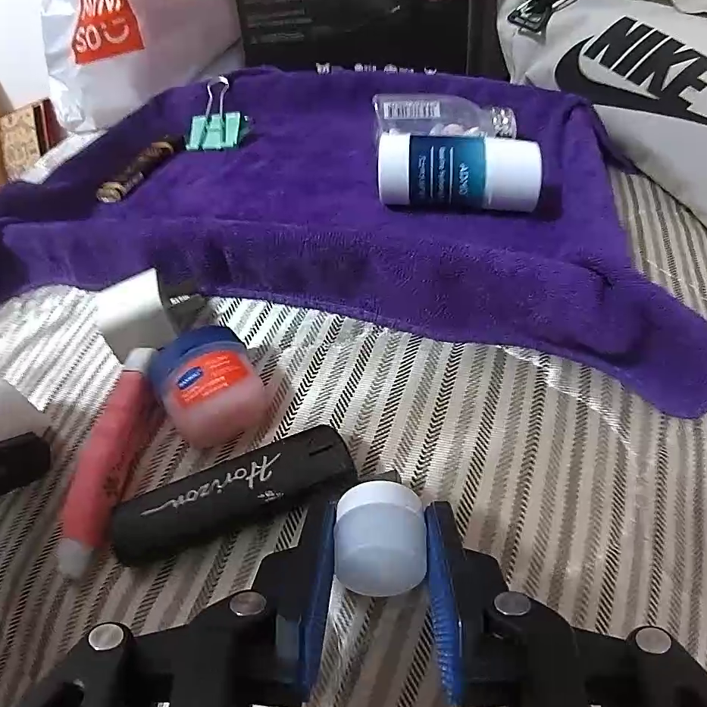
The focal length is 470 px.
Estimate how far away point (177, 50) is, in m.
0.301
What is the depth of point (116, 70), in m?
0.293
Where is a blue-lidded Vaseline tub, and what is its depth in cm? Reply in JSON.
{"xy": [211, 384], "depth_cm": 14.0}
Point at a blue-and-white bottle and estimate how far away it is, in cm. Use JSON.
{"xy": [459, 172], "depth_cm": 18.7}
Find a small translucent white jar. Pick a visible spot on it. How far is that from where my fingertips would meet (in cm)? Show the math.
Where the fingertips would meet: pixel (383, 525), depth ≈ 12.9 cm
Small translucent white jar: pixel (380, 539), depth ≈ 9.9 cm
Forward = object depth − fingertip depth = 9.9 − 12.9 = -3.0 cm
Right of the fingertips ≈ -0.1 cm
Down from the fingertips ≈ -0.5 cm
Straight-line distance = √(forward² + right² + down²) = √((-3.0)² + (-0.1)² + (-0.5)²) = 3.0 cm
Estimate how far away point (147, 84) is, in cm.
31.7
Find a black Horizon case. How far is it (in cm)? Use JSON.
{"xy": [234, 495], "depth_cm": 12.5}
